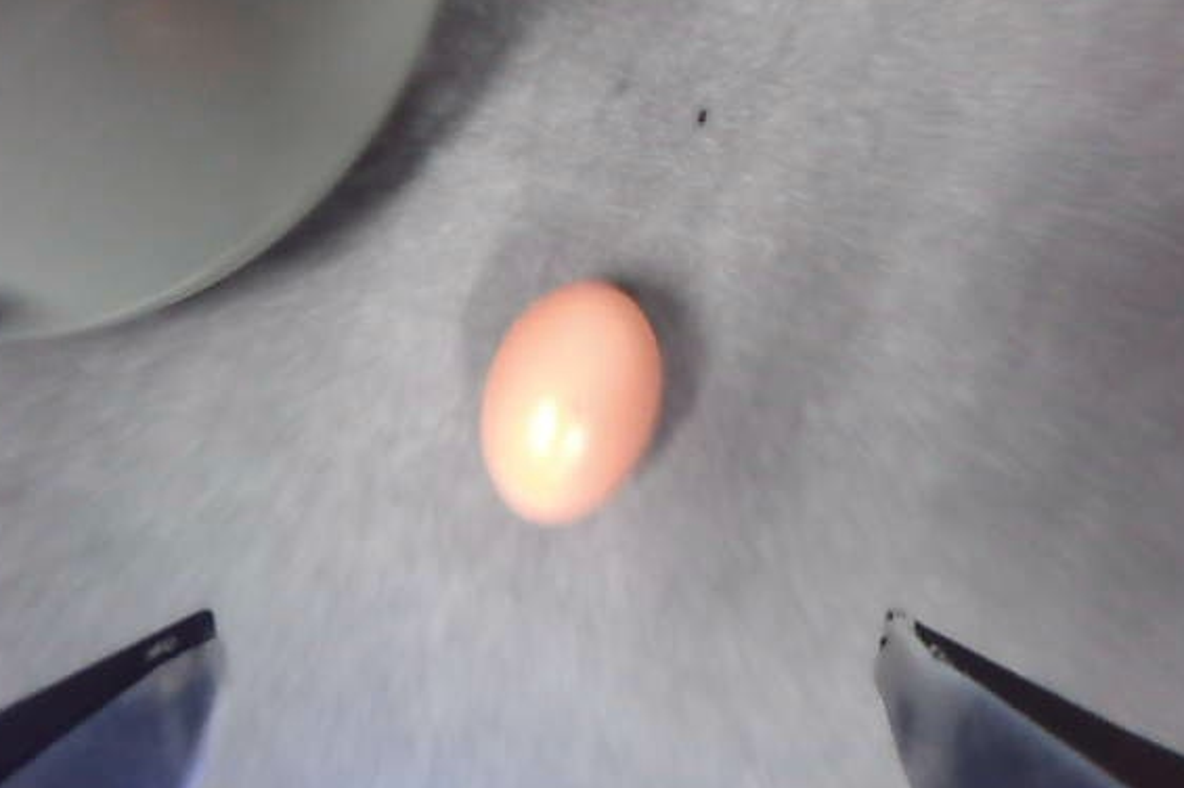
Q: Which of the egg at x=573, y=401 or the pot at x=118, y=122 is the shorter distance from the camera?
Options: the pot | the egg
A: the pot
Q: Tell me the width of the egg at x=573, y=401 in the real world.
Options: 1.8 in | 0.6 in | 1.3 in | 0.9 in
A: 1.8 in
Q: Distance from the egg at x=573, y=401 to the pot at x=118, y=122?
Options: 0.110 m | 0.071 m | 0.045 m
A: 0.110 m
